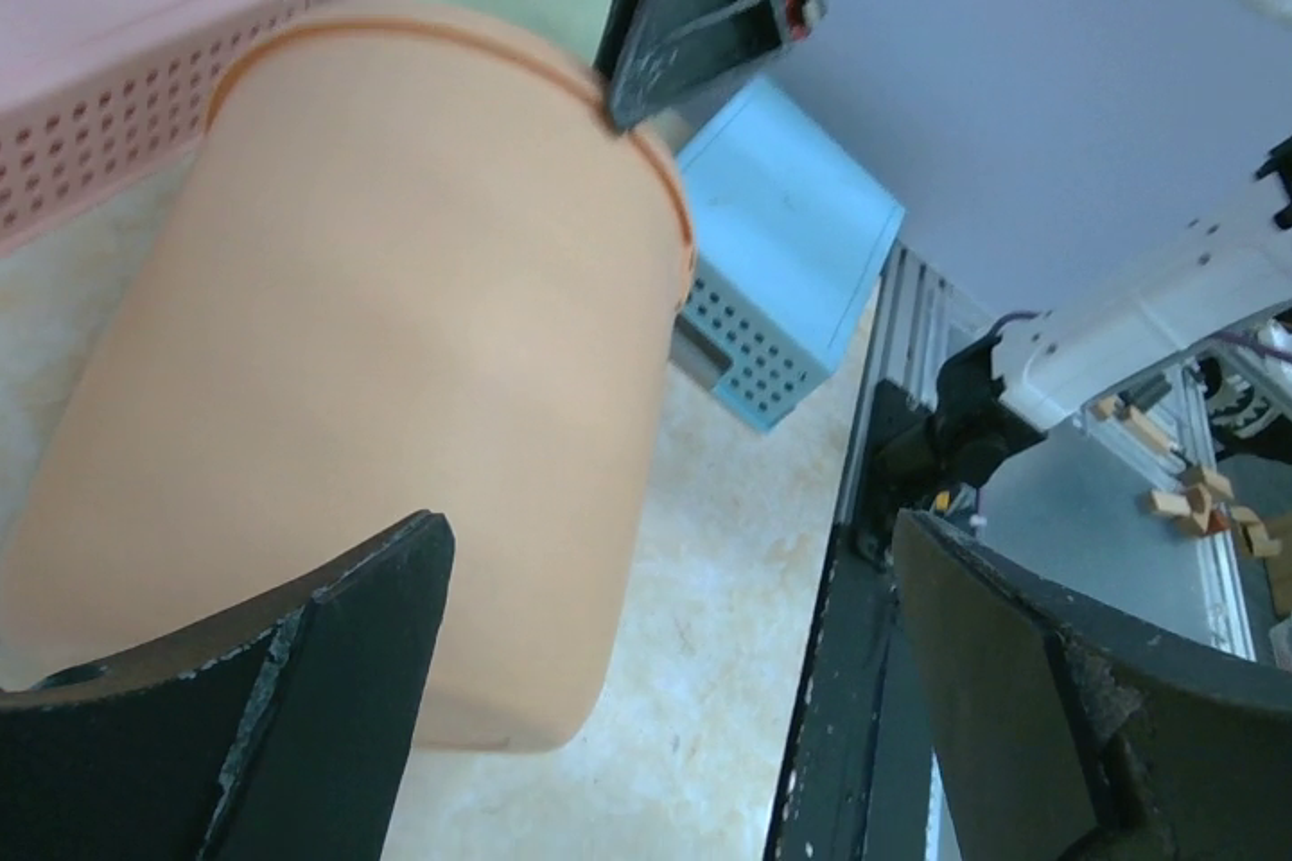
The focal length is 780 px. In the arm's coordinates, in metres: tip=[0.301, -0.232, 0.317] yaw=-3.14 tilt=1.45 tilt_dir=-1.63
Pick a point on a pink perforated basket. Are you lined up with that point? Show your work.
Pink perforated basket: at (51, 88)
Where the gripper would land, going straight down: (492, 669)
Gap right in the image ≈ -0.214 m
Gap up in the image ≈ 0.258 m
Image right, in the arm's axes = (cos(yaw), sin(yaw)) = (cos(-3.14), sin(-3.14)) = (-1.000, -0.002)
Image up, in the arm's axes = (-sin(yaw), cos(yaw)) = (0.002, -1.000)
Move = gap right × image right + gap up × image up = -0.214 × (-1.000, -0.002) + 0.258 × (0.002, -1.000) = (0.215, -0.258) m
New position = tip + move = (0.301, -0.232) + (0.215, -0.258) = (0.516, -0.490) m
Distance to move = √(0.215² + (-0.258)²) = 0.336 m
Lined up (within 0.02 m)? 0.336 ≥ 0.02, so no
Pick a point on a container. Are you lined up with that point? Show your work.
Container: at (379, 357)
Where the gripper would land, going straight down: (492, 669)
Gap right in the image ≈ -0.053 m
Gap up in the image ≈ 0.082 m
Image right, in the arm's axes = (cos(yaw), sin(yaw)) = (cos(-3.14), sin(-3.14)) = (-1.000, -0.002)
Image up, in the arm's axes = (-sin(yaw), cos(yaw)) = (0.002, -1.000)
Move = gap right × image right + gap up × image up = -0.053 × (-1.000, -0.002) + 0.082 × (0.002, -1.000) = (0.053, -0.082) m
New position = tip + move = (0.301, -0.232) + (0.053, -0.082) = (0.354, -0.314) m
Distance to move = √(0.053² + (-0.082)²) = 0.098 m
Lined up (within 0.02 m)? 0.098 ≥ 0.02, so no
